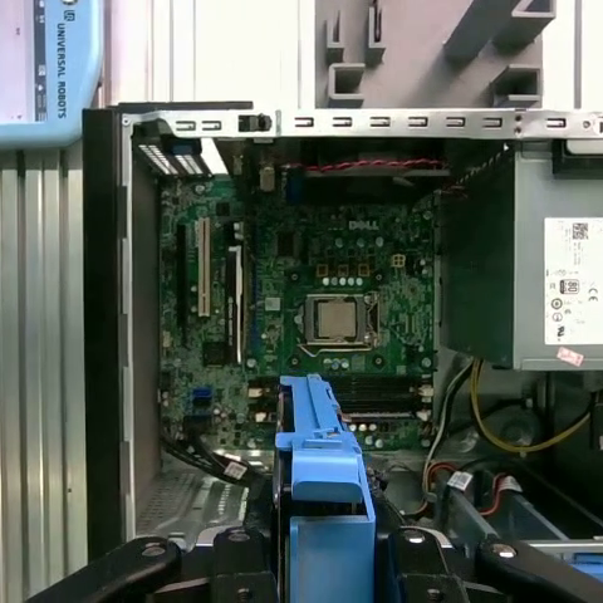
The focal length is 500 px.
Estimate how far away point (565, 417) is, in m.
0.420
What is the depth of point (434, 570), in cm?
9.9
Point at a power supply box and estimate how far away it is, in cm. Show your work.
Position in the image: (562, 264)
Opposite edges: (543, 143), (543, 369)
Size in pixels = 369 - 143 = 226 px
Physical size ≈ 13.8 cm
Depth = focal length × physical size / size in pixels = 500 × 13.8 / 226 = 30.5 cm
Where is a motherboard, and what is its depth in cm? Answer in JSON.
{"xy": [323, 269], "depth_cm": 43.9}
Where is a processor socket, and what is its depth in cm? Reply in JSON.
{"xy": [339, 319], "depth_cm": 43.9}
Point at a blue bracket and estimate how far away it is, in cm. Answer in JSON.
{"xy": [323, 476], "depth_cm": 12.6}
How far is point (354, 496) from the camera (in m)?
0.127
